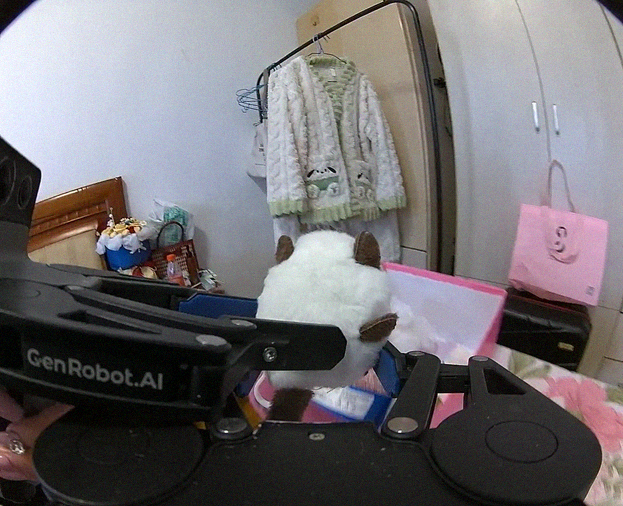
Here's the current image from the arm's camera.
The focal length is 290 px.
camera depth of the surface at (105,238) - 0.924 m
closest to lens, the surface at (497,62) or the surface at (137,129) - The surface at (497,62)
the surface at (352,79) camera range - 0.935 m
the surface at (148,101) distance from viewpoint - 1.033 m
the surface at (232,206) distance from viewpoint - 1.442 m
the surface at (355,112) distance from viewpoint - 0.981 m
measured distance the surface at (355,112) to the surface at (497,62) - 0.582 m
